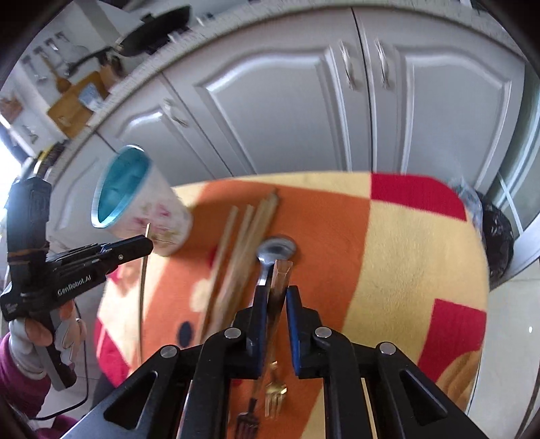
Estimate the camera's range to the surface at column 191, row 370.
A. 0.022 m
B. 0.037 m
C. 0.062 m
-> C
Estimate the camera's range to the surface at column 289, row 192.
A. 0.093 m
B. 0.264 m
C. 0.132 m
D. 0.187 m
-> B
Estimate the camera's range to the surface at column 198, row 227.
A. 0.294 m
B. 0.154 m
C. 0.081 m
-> A
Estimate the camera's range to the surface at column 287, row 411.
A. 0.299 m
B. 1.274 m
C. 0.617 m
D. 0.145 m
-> D
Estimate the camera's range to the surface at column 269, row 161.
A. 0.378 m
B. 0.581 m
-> B
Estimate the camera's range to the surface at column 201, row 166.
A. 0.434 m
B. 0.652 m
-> B
